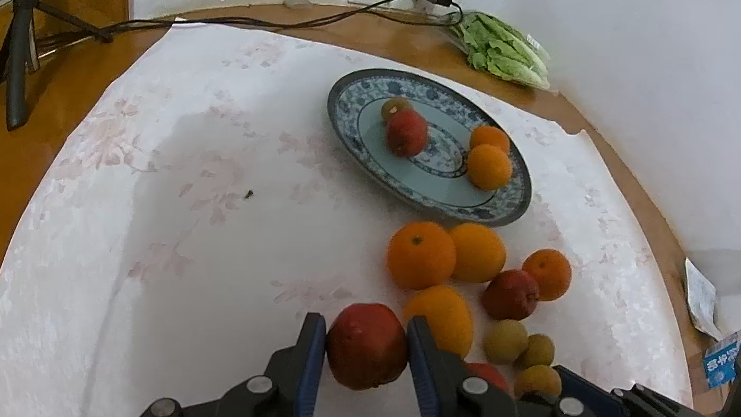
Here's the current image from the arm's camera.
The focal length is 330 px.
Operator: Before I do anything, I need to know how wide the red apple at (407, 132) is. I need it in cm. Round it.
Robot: I'd estimate 3 centimetres.
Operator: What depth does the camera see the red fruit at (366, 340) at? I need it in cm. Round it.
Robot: Somewhere near 11 centimetres.
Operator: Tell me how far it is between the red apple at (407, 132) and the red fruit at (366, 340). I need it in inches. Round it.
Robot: They're about 6 inches apart.
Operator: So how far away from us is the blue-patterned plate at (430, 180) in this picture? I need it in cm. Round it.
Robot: 22 centimetres.
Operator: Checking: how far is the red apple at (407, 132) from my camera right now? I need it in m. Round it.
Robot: Around 0.21 metres.
